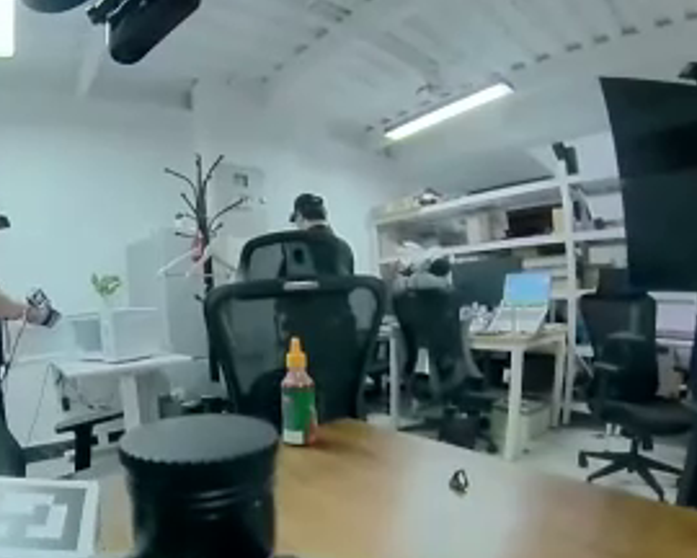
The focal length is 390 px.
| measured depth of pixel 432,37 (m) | 3.05 |
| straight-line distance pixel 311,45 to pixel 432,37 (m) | 0.93 |
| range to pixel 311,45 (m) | 2.95 |
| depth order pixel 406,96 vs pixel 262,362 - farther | pixel 406,96 |
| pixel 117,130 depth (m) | 2.69 |
